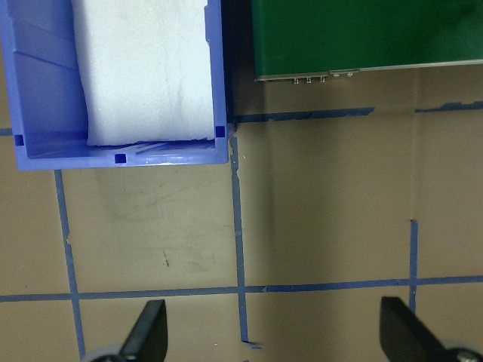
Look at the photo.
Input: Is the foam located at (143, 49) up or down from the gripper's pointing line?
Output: up
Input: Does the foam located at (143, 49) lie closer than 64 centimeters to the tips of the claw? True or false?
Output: true
